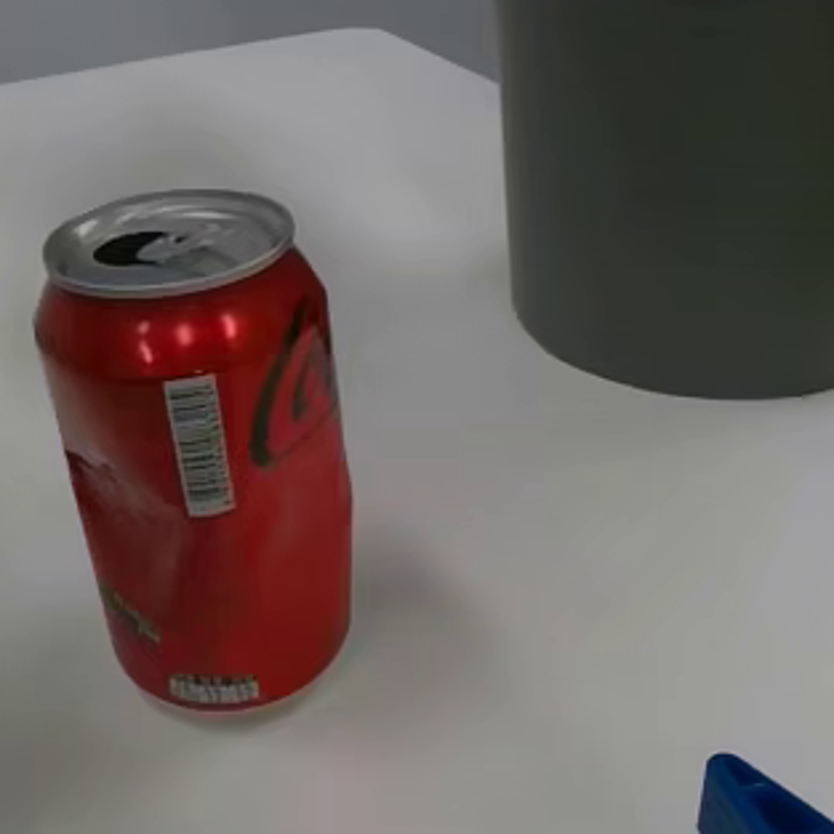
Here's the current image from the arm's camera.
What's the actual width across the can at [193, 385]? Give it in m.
0.065
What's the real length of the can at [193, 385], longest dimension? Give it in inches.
5.3
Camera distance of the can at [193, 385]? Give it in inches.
8.7
